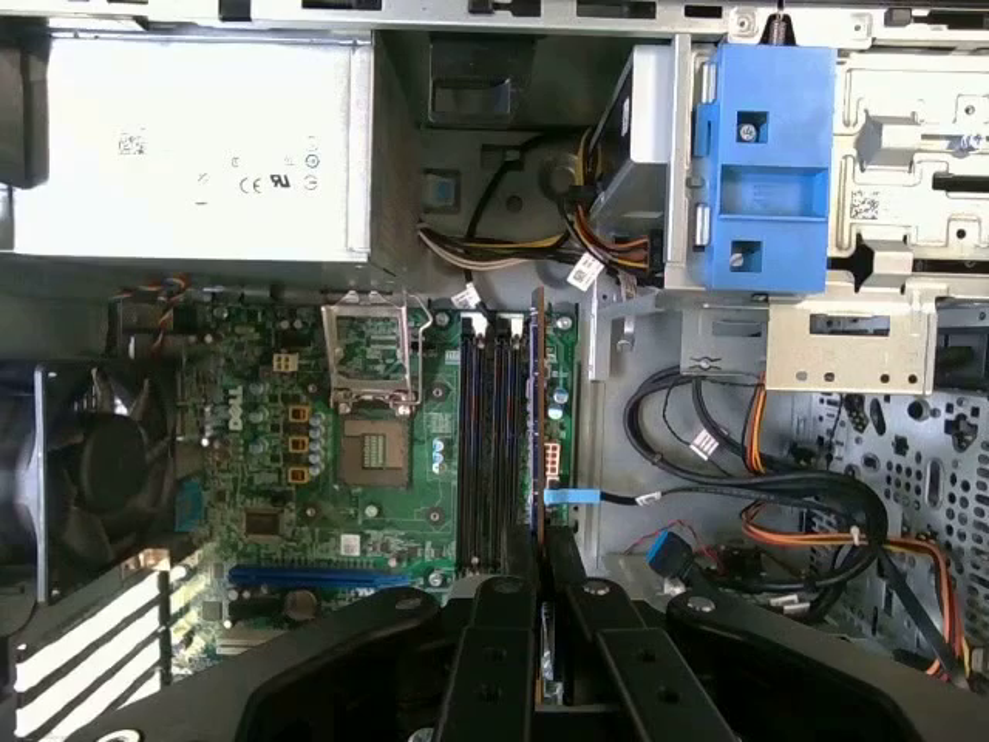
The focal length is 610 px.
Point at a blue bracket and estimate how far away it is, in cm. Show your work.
Location: (764, 135)
Edge pixels: (756, 289), (767, 45)
Size in pixels = sqrt((767 - 756)^2 + (289 - 45)^2) = 244 px
Actual size ≈ 8.1 cm
Depth = focal length * actual size / size in pixels = 610 * 8.1 / 244 = 20.2 cm
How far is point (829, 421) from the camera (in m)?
0.357
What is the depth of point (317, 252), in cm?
21.7
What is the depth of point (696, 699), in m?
0.079
